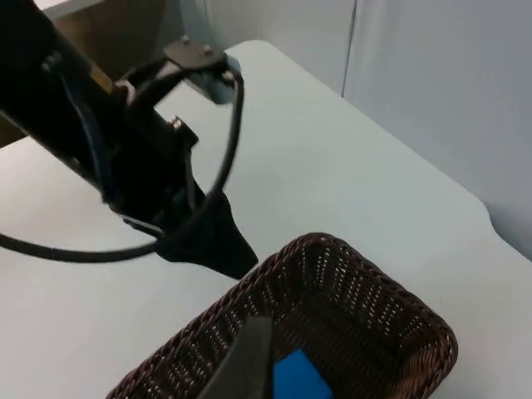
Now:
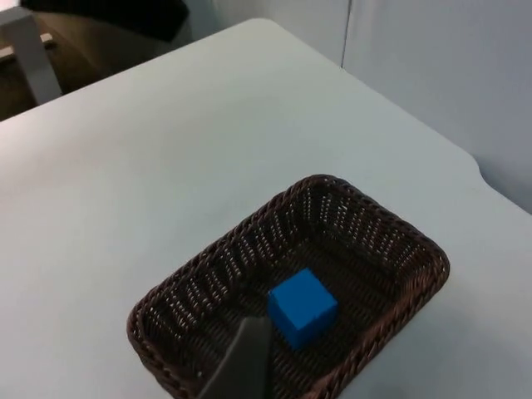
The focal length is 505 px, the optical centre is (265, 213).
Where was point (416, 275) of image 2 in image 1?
[420, 354]
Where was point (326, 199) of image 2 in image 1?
[322, 259]
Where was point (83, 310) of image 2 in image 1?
[56, 385]
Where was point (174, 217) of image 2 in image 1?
[159, 273]
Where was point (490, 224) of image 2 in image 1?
[501, 284]
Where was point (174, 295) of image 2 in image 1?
[152, 380]
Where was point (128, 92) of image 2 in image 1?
hidden
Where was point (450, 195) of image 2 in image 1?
[458, 249]
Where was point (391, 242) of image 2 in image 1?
[393, 312]
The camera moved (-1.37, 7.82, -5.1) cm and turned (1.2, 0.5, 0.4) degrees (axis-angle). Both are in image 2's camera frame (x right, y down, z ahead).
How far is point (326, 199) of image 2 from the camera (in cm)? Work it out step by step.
Match in image 1: (322, 259)
Lens distortion: small
With the camera's turn undone = (322, 259) rotated by (-1.2, -0.5, -0.4) degrees = (318, 269)
Parallax in y = 269 − 199 = 70 px
Pixels from centre = 269 − 213 = 56 px
Depth = (focal length × move down − pixels from centre × move ahead) ÷ parallax = (505 × 7.82 − 56 × (-5.1)) ÷ 70 = (3949.1 − (-285.6)) ÷ 70 = 4234.7 ÷ 70 = 60.5 cm
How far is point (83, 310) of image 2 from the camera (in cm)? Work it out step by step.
Match in image 1: (56, 385)
Lens distortion: small
With the camera's turn undone = (56, 385) rotated by (-1.2, -0.5, -0.4) degrees = (50, 399)
Parallax in y = 399 − 310 = 89 px
Pixels from centre = 399 − 213 = 186 px
Depth = (focal length × move down − pixels from centre × move ahead) ÷ parallax = (505 × 7.82 − 186 × (-5.1)) ÷ 89 = (3949.1 − (-948.6)) ÷ 89 = 4897.7 ÷ 89 = 55.0 cm
